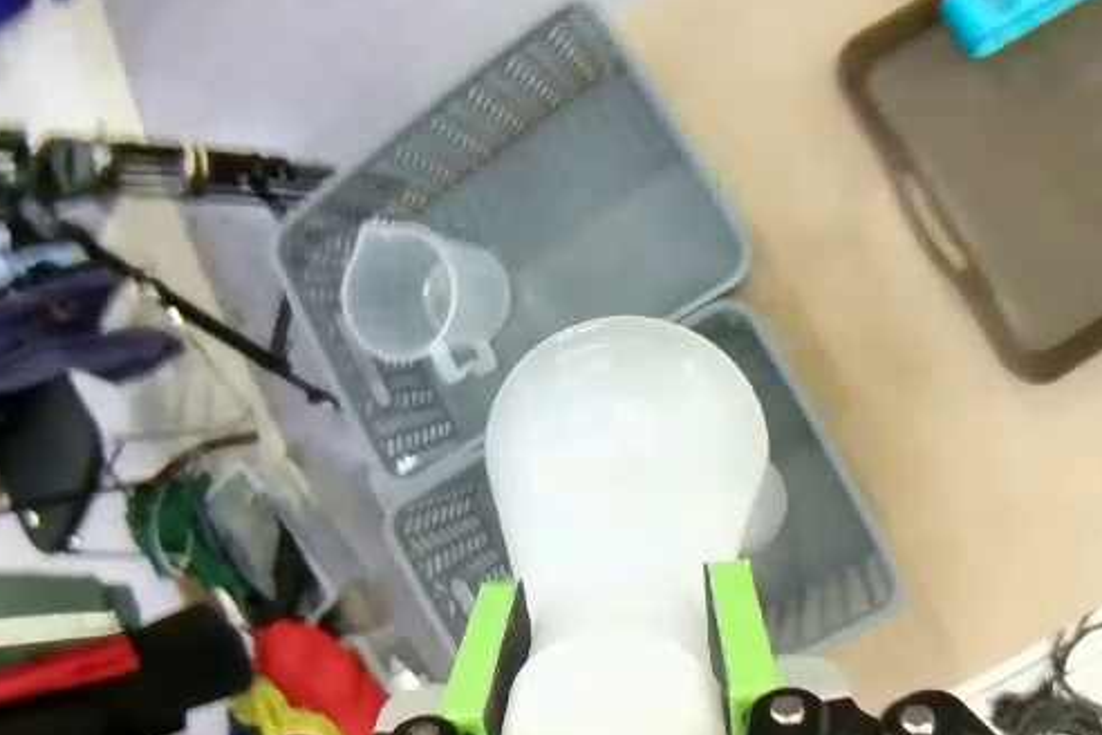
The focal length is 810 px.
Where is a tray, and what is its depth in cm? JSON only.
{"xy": [549, 162], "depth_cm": 64.0}
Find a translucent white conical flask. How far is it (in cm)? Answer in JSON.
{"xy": [623, 424], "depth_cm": 19.2}
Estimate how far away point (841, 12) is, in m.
0.552
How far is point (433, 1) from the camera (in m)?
1.664
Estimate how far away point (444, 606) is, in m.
0.593
